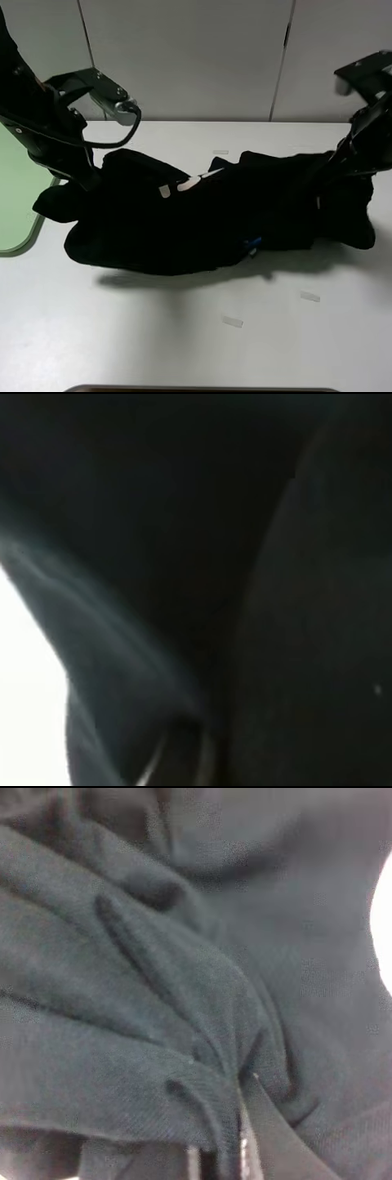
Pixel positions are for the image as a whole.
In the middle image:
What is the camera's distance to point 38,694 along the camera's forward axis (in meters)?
0.249

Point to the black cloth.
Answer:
(320, 491)

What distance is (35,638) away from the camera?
0.246m

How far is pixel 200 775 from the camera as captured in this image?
4.16 inches

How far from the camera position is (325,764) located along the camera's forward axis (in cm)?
10.8

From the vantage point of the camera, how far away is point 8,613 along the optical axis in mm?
244
